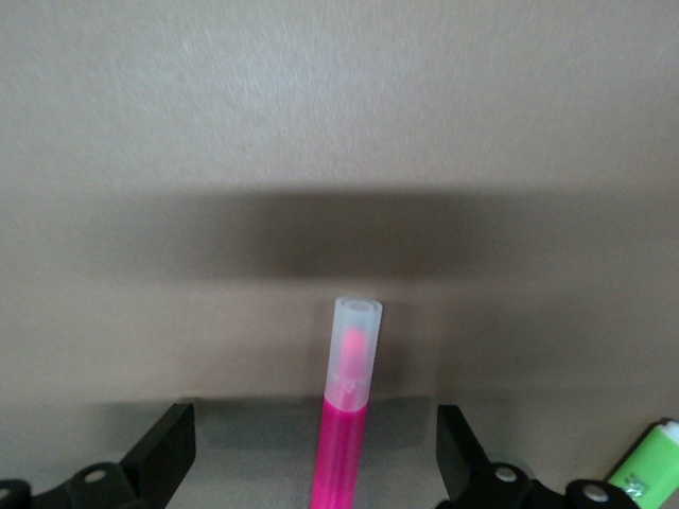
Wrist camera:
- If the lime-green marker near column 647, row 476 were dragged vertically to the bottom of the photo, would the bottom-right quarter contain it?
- Yes.
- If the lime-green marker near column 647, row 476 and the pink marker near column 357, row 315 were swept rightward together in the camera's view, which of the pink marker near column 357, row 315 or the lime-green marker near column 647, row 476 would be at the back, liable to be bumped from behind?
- The pink marker.
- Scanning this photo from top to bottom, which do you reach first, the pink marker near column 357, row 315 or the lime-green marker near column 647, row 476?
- The pink marker.
